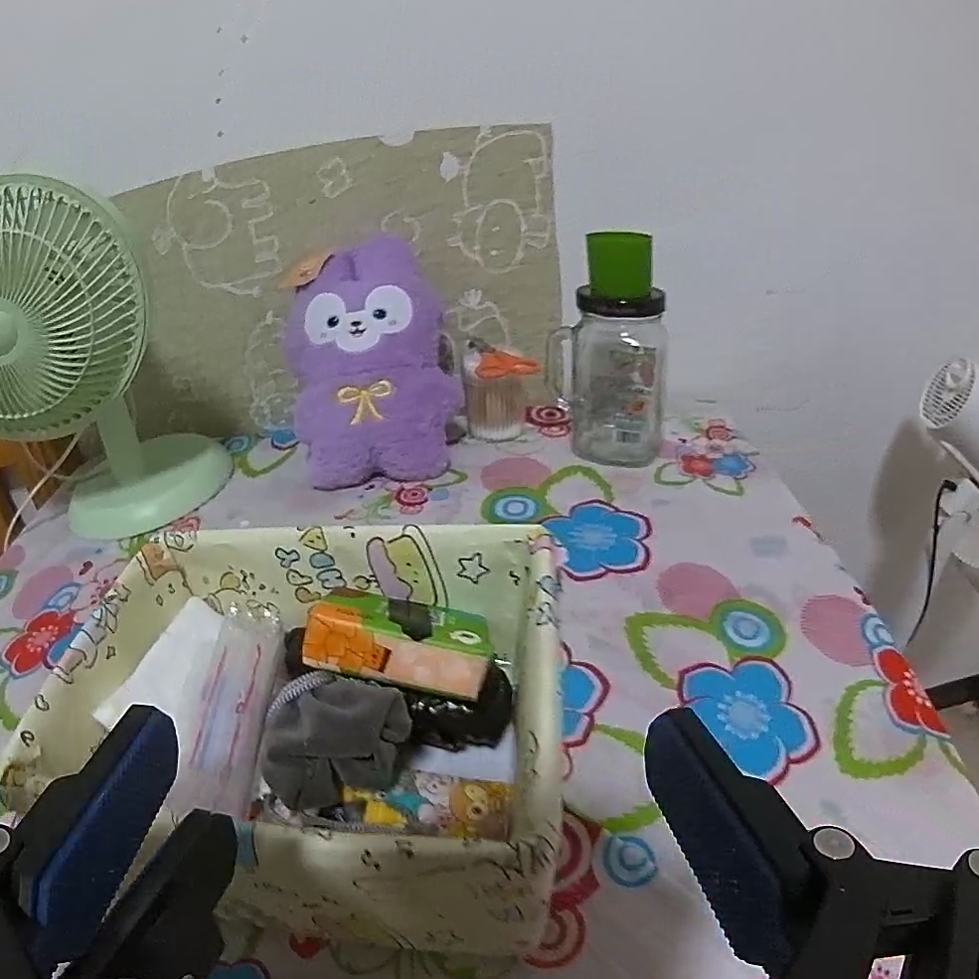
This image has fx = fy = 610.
Question: Is the purple plush toy @ column 373, row 407's width bigger than 9 inches?
(1) No (2) Yes
Answer: 1

Question: Depth of the green desk fan @ column 25, row 304 from the viewer?
(1) 22.1 inches (2) 13.3 inches
Answer: 2

Question: Distance from camera: which is greater, the purple plush toy @ column 373, row 407 or the green lid @ column 615, row 254?
(1) the green lid (2) the purple plush toy
Answer: 2

